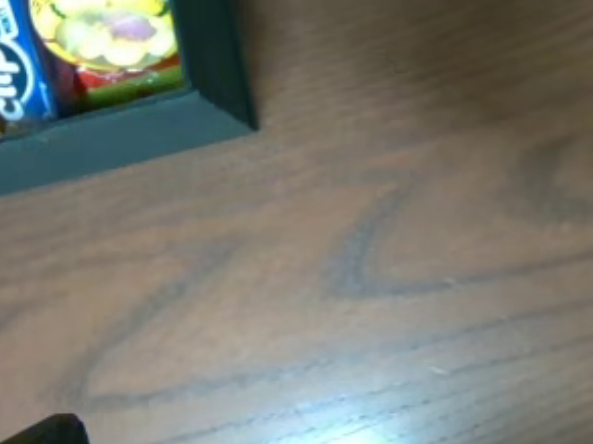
Looking at this photo, what's the depth of the surface at x=477, y=420, in centimeters? Round it.
Answer:
29
is the surface at x=214, y=45 further away than 12 centimeters from cam
Answer:
yes
Which is closer to where the photo was taken from, the surface at x=15, y=442 or the surface at x=117, y=41?
Answer:
surface at x=15, y=442
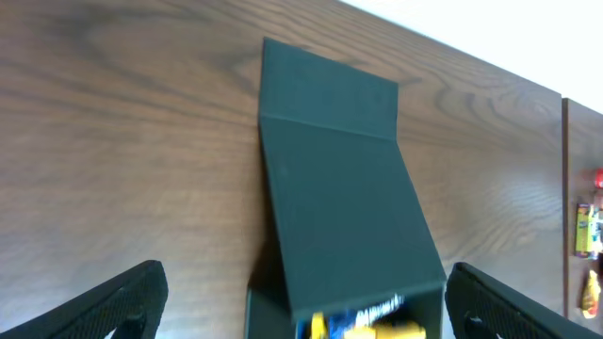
Looking at this photo, what's the depth of the surface at x=382, y=125, in centimeters? Round it.
Answer:
39
is the surface at x=513, y=265 further away than 20 centimeters from cam
Answer:
yes
Which is closer to where the photo was taken from, the surface at x=581, y=237 or the surface at x=218, y=316?
Answer:
surface at x=218, y=316
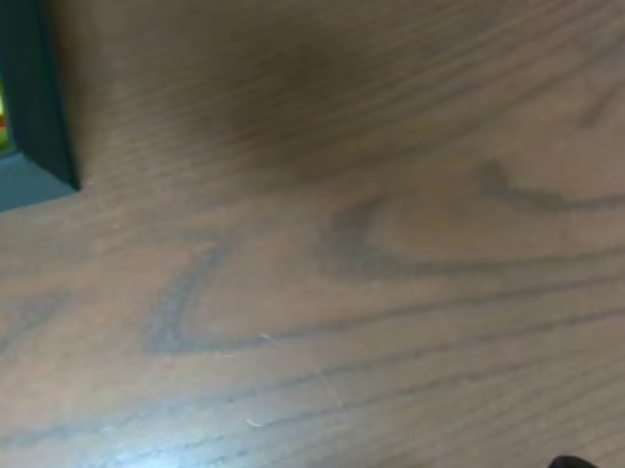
Looking at this photo, what's the depth of the surface at x=14, y=90, in centimeters? Round it.
Answer:
24
is the surface at x=215, y=363 further away than 60 centimeters from cam
Answer:
no
